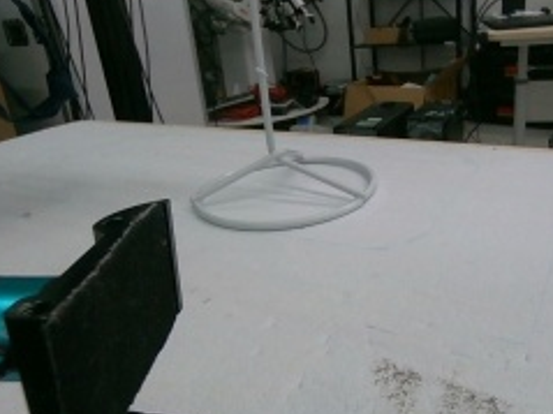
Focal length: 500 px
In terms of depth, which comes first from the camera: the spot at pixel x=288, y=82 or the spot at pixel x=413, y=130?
the spot at pixel x=413, y=130
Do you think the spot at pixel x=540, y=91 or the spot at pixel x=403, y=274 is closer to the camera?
the spot at pixel x=403, y=274
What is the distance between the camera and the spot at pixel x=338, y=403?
17.9 centimeters
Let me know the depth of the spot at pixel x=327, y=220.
32.4 centimeters
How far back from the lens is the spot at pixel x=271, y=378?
19.7 centimeters
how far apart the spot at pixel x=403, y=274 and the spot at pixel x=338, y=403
9.2 centimeters
